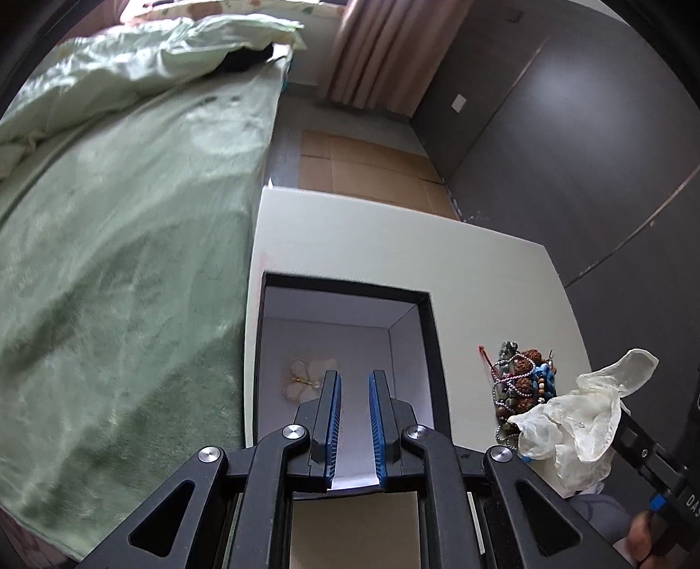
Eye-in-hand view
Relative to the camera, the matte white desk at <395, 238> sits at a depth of 273 mm.
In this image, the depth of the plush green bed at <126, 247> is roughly 178 mm.
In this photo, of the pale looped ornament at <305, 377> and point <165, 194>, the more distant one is point <165, 194>.
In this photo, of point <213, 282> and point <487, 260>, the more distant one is point <487, 260>.
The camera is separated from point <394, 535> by 128 mm.
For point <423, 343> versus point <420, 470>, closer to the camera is point <420, 470>.
